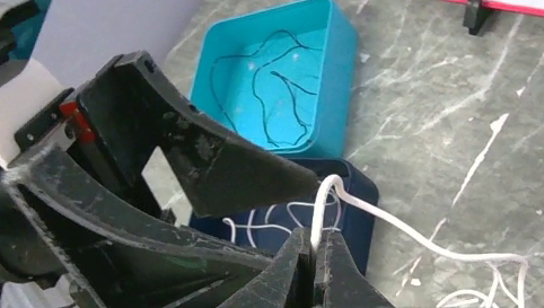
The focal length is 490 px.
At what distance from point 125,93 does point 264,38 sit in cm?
40.2

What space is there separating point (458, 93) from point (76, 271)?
1.283ft

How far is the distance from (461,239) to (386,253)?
7.1 centimetres

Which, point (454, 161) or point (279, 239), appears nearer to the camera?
point (454, 161)

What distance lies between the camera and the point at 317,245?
128 millimetres

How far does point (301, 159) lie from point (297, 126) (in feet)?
0.317

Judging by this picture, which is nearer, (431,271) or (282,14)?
(431,271)

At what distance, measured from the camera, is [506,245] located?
38.6cm

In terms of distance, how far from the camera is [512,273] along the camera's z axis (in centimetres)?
37.6

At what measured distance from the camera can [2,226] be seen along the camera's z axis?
0.230m

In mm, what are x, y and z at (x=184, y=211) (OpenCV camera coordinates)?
(-105, 71, 618)

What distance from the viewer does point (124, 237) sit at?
0.186 metres

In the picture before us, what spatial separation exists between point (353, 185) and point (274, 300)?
1.152 ft

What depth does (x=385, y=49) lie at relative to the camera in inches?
21.17

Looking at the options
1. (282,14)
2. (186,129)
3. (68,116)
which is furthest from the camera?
(282,14)

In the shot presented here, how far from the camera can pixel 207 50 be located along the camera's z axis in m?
0.631

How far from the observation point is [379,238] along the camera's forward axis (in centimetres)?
45.6

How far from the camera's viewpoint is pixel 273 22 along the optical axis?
2.005 ft

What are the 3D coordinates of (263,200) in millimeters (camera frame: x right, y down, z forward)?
(-4, 27, 288)

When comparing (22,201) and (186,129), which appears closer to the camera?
(22,201)

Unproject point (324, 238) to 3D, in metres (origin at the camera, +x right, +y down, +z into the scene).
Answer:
(0.015, 0.023, 0.133)

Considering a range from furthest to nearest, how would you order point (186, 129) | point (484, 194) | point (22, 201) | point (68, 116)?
point (484, 194)
point (186, 129)
point (68, 116)
point (22, 201)
